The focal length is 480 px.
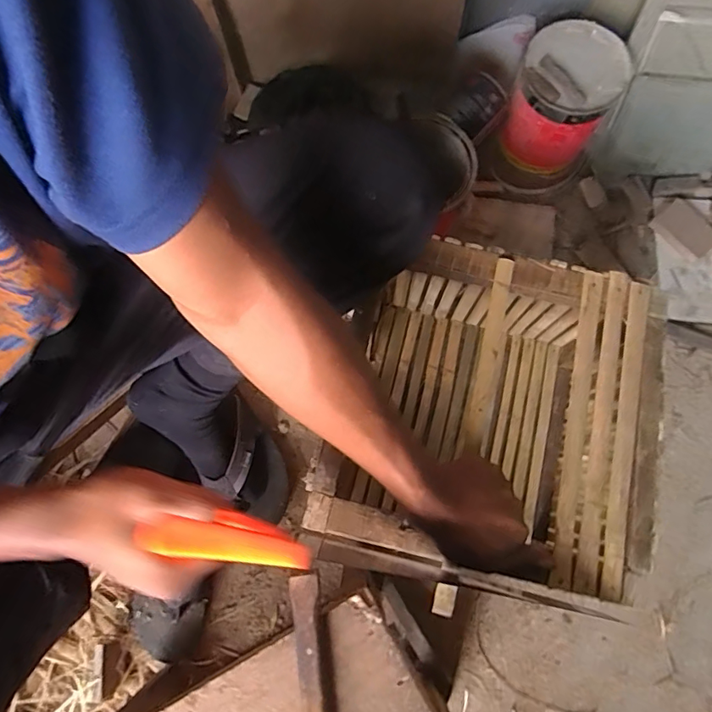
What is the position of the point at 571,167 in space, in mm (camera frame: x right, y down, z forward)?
(374, -327, 830)

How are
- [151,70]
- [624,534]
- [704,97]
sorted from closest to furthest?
[151,70] < [624,534] < [704,97]

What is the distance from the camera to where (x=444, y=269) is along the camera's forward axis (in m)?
0.514

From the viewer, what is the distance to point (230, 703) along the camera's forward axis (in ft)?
1.475

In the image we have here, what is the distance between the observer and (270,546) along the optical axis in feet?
1.044

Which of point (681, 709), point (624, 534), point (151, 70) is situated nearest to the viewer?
point (151, 70)

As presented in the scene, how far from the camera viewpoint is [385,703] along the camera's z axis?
0.449m

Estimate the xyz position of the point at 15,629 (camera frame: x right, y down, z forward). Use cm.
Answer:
(-35.0, 28.1, 49.3)

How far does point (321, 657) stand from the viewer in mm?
449

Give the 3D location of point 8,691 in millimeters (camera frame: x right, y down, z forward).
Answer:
(-346, 333, 476)

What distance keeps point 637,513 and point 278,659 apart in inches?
14.39

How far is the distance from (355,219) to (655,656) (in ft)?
2.347

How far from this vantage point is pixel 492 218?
80.6 centimetres

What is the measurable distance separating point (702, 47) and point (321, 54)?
22.71 inches

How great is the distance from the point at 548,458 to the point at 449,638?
0.934 feet

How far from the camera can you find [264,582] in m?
0.673

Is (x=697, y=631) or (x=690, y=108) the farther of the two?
(x=690, y=108)

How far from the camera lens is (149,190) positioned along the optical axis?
203 mm

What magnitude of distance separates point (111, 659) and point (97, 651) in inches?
0.94

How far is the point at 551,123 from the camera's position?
0.707 metres

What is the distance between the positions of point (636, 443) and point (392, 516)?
0.245 meters

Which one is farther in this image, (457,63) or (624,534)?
(457,63)
